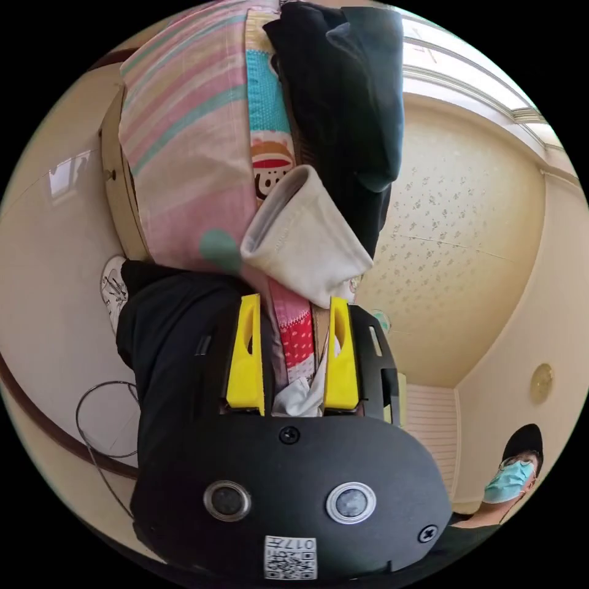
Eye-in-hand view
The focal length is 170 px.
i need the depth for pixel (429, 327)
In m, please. 1.924 meters
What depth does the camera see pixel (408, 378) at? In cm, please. 262.4 centimeters
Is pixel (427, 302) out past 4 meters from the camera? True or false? false
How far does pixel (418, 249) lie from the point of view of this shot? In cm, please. 147.2 centimeters
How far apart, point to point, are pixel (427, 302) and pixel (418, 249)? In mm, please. 691 millimeters
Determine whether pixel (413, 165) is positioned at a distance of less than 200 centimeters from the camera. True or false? true
